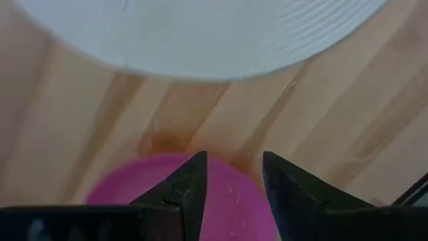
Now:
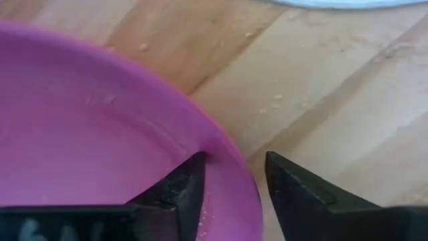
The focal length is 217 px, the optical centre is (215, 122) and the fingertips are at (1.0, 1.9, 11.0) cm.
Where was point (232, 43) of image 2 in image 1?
[210, 102]
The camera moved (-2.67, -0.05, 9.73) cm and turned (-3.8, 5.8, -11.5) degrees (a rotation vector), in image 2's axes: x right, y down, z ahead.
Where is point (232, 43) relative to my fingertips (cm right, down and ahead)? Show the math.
In image 1: (210, 102)
Lens distortion: small
Corrected for the turn = (210, 102) rotated by (3.8, -5.8, 11.5) degrees = (194, 84)
Shift in y = 84 - 43 = 41 px
Pixels from centre = 84 - 122 = -38 px
Depth = (focal length * move down - pixels from centre * move ahead) / shift = (217 * (-0.05) - (-38) * 9.73) / 41 = (-10.85 - (-369.74)) / 41 = 358.89 / 41 = 8.8 cm
Right of the camera = (x - centre x) * depth / focal length = (232 - 215) * 8.8 / 217 = 0.7 cm
Down from the camera = (y - centre y) * depth / focal length = (43 - 122) * 8.8 / 217 = -3.2 cm
Offset = (right, down, depth) - fingertips = (0.7, -3.2, 8.8) - (1.0, 1.9, 11.0) = (-0.3, -5.1, -2.2) cm
Between the fingers? no
